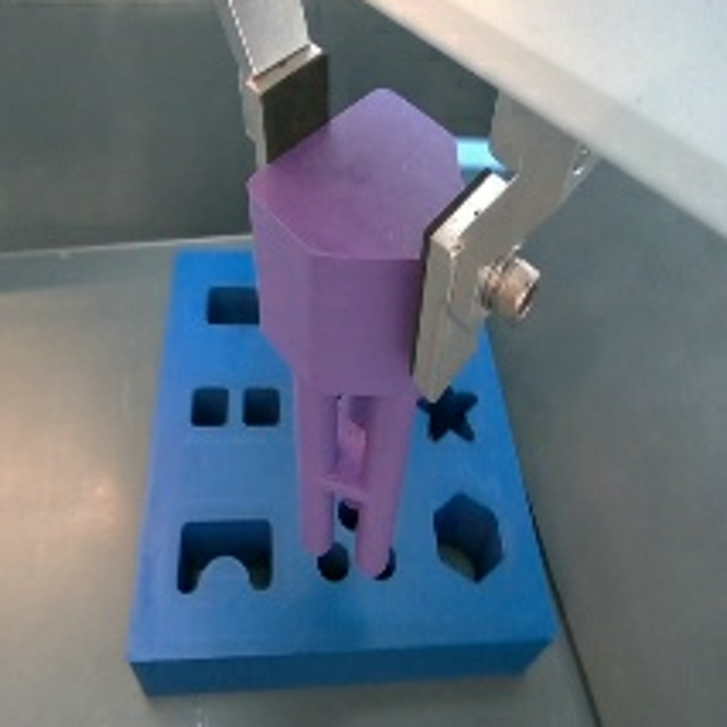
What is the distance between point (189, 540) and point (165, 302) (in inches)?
7.40

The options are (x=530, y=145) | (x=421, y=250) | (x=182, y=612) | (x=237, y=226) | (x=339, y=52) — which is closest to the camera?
(x=530, y=145)

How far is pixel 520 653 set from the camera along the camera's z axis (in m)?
0.30

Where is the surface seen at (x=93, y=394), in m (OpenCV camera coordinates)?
(-0.201, 0.017, 0.385)

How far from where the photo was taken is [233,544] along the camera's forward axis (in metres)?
0.31

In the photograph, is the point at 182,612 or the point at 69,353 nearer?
the point at 182,612

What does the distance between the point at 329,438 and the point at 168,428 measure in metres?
0.18

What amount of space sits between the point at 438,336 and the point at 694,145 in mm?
62

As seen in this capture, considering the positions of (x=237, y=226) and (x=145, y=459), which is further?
(x=237, y=226)

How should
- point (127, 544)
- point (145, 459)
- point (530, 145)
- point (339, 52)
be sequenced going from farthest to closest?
point (339, 52) → point (145, 459) → point (127, 544) → point (530, 145)

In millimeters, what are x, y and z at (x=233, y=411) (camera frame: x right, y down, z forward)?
(-82, 23, 334)

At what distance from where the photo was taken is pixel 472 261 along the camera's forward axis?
0.382ft

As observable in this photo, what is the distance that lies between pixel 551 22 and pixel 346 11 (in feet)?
1.27

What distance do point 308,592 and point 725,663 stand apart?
0.22m

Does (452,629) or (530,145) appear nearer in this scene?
(530,145)

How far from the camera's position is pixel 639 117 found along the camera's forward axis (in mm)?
73

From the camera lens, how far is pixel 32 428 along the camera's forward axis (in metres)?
0.36

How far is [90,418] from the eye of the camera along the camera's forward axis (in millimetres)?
375

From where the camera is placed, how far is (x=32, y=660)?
29.3 centimetres

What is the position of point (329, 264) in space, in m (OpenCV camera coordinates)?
(-0.008, -0.018, 0.131)

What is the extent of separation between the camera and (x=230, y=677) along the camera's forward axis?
11.13 inches

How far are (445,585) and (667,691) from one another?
0.13 m

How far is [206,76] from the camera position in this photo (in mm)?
422
